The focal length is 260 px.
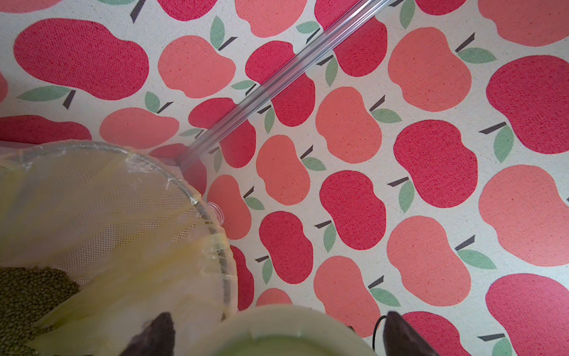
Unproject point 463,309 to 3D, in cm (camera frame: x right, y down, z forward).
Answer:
(37.7, 26.0, 54.8)

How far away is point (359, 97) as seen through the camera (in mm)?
641

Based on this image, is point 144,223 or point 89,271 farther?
point 89,271

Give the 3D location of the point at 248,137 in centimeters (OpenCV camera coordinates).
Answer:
(-10.6, -11.1, 75.2)

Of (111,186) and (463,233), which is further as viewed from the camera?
(463,233)

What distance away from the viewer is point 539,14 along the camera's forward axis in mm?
516

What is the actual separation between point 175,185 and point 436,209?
21.15 inches

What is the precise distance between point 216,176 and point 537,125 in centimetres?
76.3

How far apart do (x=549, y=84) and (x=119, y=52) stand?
0.79 metres

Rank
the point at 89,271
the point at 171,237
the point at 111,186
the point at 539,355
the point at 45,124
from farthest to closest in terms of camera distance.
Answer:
the point at 539,355, the point at 45,124, the point at 89,271, the point at 171,237, the point at 111,186

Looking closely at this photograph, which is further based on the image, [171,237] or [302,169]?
[302,169]

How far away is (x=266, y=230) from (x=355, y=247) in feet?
0.81

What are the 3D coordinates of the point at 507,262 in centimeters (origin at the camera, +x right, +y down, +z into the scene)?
(44.5, 15.9, 52.2)

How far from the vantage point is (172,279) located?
299 millimetres

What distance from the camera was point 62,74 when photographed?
40.1 cm

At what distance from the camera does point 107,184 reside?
0.28 meters

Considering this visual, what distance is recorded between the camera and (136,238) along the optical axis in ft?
1.10

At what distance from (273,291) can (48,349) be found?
0.49 m

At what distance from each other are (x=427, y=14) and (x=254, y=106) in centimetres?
46.1

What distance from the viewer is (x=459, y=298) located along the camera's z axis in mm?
550

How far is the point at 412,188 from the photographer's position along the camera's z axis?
58.8 cm

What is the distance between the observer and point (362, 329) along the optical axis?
2.041 feet

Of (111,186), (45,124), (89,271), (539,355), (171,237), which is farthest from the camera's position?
(539,355)
